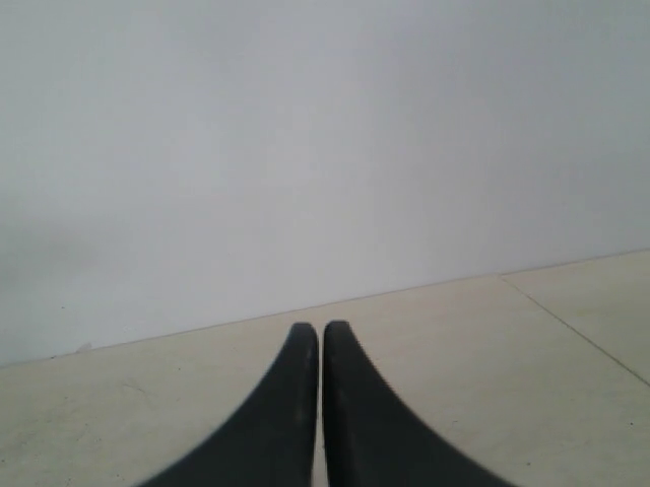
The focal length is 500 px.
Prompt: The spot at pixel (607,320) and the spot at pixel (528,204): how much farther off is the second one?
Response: About 116 millimeters.

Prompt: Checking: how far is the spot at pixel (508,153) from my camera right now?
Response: About 693 millimeters.

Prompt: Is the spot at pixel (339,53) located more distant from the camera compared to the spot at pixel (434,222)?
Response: No.

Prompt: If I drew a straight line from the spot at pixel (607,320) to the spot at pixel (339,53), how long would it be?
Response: About 458 millimeters.

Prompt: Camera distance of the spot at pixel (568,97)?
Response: About 678 millimeters.

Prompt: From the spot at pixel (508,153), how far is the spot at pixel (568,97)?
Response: About 105 millimeters.

